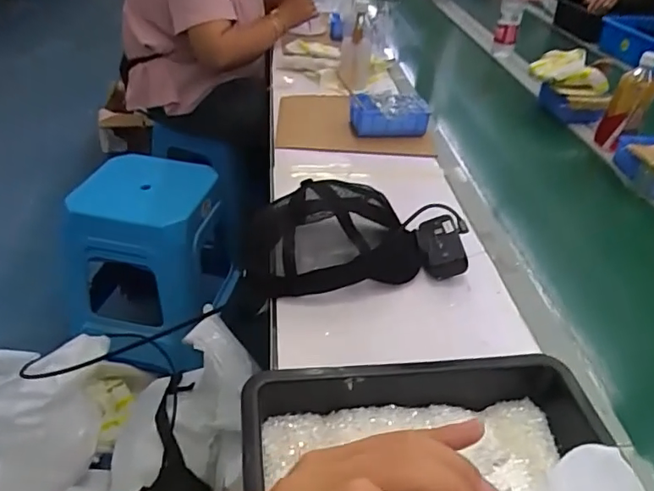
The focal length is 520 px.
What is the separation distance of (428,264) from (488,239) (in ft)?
0.496

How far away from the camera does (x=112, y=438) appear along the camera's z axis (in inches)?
48.87

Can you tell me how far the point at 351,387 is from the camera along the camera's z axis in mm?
426

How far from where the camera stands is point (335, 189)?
66.1 centimetres

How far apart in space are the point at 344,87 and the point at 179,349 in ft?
2.383

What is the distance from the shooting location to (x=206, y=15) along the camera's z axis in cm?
132.0

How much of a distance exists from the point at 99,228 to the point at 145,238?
10.7cm

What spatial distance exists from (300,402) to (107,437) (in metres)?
1.007

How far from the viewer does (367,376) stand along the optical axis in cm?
42.6

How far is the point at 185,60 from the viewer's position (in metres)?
1.384

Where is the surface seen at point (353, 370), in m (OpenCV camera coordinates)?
(0.022, 0.102, 0.427)

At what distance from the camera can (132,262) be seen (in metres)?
1.181

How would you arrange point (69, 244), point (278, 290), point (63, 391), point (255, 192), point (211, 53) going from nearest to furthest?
point (278, 290), point (63, 391), point (69, 244), point (211, 53), point (255, 192)

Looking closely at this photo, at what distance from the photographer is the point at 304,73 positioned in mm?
1253

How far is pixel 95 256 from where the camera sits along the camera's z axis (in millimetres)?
1188

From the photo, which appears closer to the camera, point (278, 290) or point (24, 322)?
point (278, 290)

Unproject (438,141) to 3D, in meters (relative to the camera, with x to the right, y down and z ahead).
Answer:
(0.221, -0.205, 1.035)

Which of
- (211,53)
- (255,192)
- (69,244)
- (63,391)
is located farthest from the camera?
(255,192)

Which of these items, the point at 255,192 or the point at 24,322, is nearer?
the point at 24,322

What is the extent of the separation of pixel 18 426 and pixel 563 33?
2.164 meters

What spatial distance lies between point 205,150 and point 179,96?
0.172 m

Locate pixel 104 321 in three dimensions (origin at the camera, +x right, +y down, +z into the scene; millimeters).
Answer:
(-530, 180, 1248)

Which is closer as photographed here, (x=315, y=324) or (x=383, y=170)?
(x=315, y=324)
